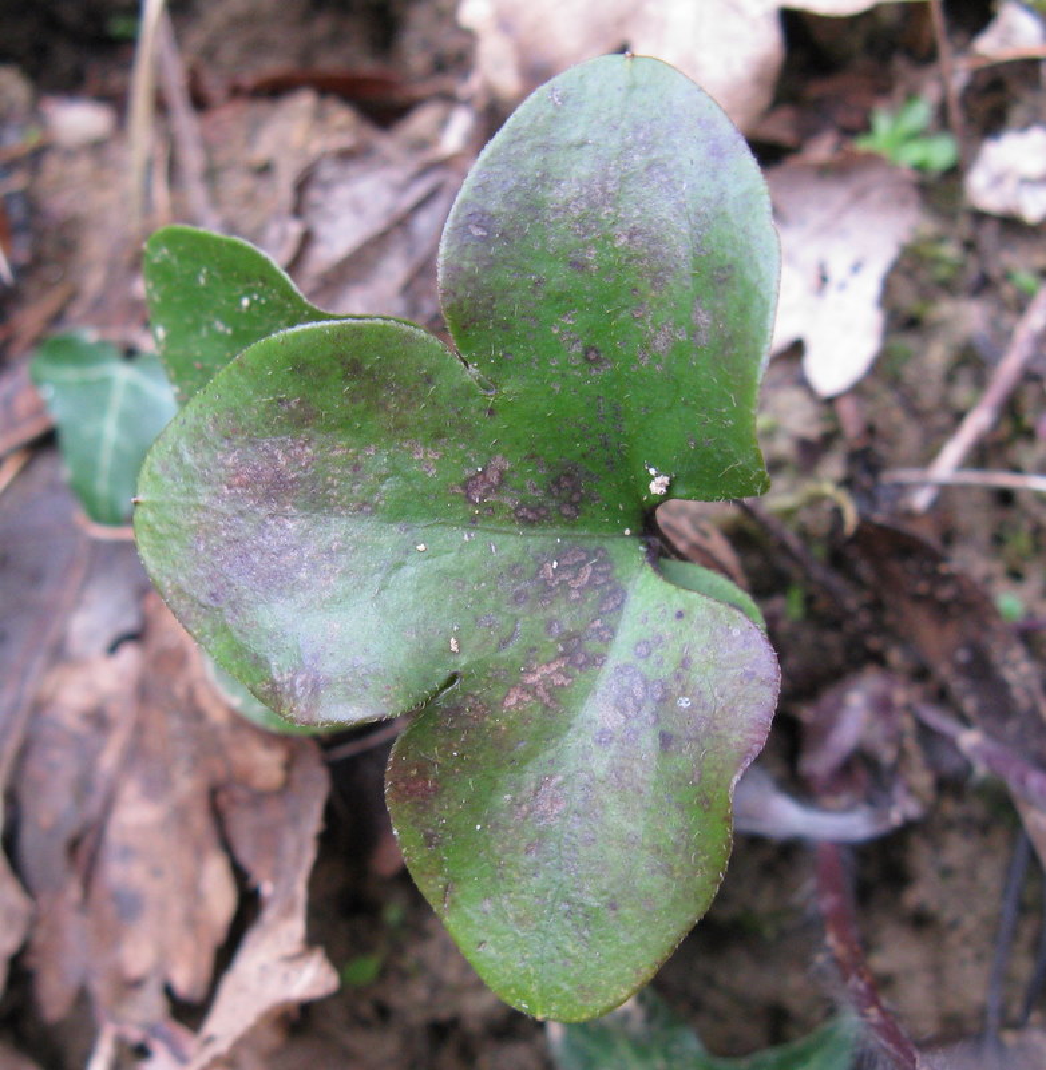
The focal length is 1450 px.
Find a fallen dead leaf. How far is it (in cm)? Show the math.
Position in the image: (163, 840)
Edges: (147, 599), (199, 1065)
Span in the image = √((199 - 147)² + (1065 - 599)²) = 469 px
Real span ≈ 3.8 cm
Depth = focal length × real span / span in the image = 1450 × 3.8 / 469 = 11.7 cm
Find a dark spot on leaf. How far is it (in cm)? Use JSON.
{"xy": [539, 685], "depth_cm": 8.7}
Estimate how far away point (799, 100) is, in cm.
12.5
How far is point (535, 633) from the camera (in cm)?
8.8
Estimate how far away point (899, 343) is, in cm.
12.0
